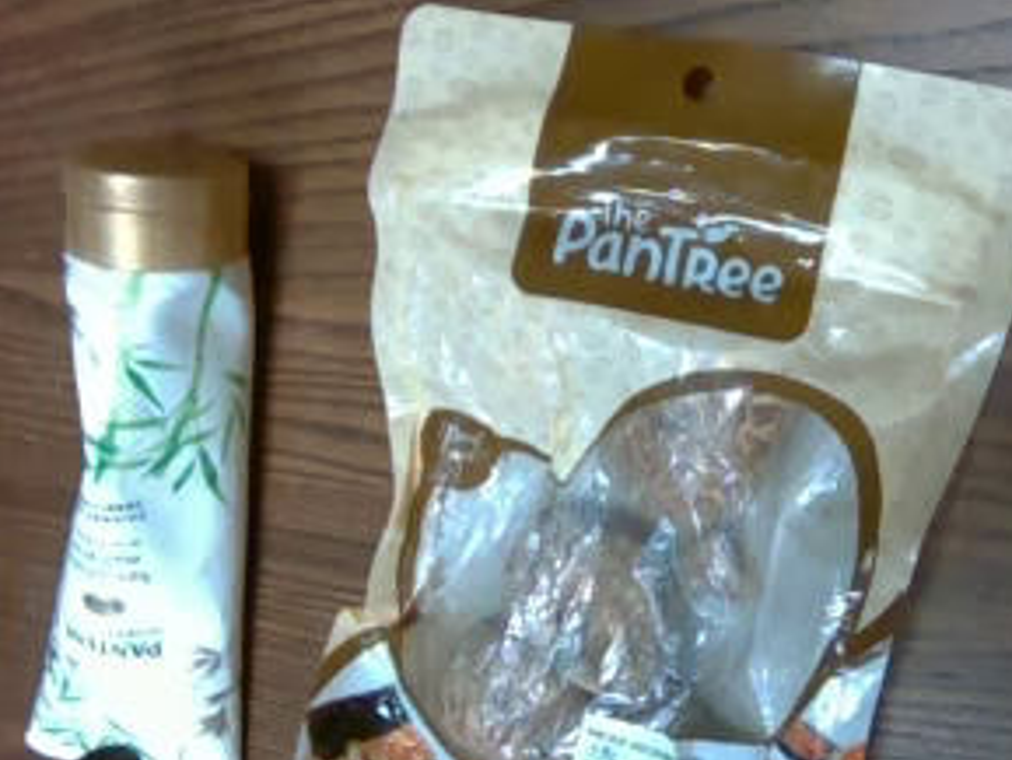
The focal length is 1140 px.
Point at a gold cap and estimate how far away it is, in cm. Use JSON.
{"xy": [155, 190], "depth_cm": 29.1}
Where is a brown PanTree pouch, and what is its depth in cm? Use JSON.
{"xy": [705, 225], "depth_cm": 26.0}
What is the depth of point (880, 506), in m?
0.263
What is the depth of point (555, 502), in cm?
28.9
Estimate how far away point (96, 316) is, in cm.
29.7
